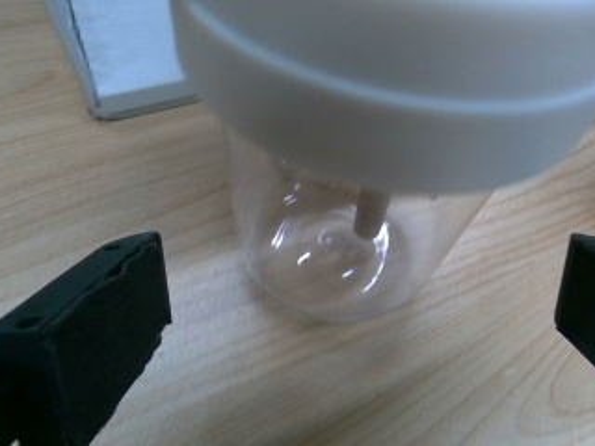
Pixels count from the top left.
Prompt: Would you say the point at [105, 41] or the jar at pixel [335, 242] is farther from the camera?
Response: The point at [105, 41] lies farther out.

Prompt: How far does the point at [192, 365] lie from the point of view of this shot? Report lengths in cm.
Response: I'd estimate 13.0 cm.

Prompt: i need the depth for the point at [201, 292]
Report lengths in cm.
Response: About 14.4 cm from the camera.

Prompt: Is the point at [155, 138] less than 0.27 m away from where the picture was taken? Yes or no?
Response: yes

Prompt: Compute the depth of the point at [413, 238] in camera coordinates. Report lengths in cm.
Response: Roughly 16.2 cm.

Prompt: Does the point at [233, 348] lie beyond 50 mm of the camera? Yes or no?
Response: yes

